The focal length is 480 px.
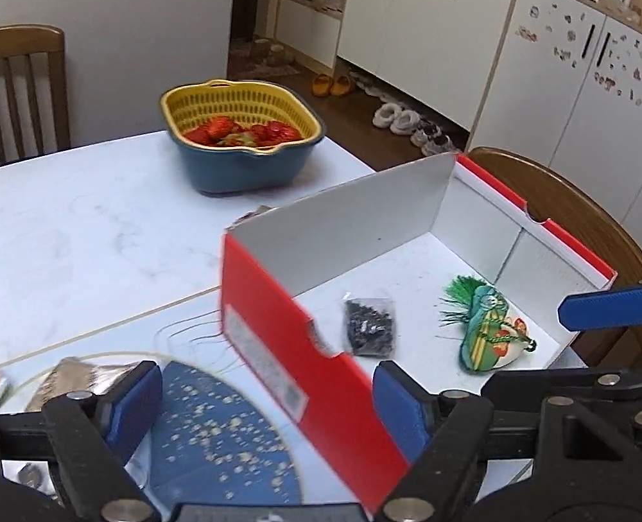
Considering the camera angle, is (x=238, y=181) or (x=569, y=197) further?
(x=569, y=197)

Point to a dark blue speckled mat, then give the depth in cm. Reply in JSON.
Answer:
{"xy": [210, 438], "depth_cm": 32.9}

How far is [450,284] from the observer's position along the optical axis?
1.637 feet

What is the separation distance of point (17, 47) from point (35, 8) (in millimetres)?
128

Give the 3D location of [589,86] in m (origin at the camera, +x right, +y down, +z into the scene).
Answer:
(1.098, -0.687, 1.629)

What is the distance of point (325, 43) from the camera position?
2.73 metres

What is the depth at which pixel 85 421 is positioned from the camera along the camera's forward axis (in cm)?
8.6

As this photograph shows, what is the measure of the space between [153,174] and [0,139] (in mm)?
775

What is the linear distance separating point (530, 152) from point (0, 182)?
6.655 feet

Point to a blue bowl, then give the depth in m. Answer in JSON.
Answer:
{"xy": [242, 168], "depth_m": 0.498}

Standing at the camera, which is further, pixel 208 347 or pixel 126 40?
pixel 126 40

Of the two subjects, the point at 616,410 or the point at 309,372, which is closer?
the point at 616,410

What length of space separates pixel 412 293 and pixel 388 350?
0.09 metres

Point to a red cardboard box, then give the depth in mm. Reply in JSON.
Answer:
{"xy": [306, 361], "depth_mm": 303}

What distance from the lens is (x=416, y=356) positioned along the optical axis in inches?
16.51

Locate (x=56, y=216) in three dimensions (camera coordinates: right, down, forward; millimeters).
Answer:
(-286, -49, 466)

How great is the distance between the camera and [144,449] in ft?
1.02

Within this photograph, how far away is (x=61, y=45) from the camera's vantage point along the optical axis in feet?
3.03

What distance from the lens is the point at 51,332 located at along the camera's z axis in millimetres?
361

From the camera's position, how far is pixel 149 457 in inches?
12.07
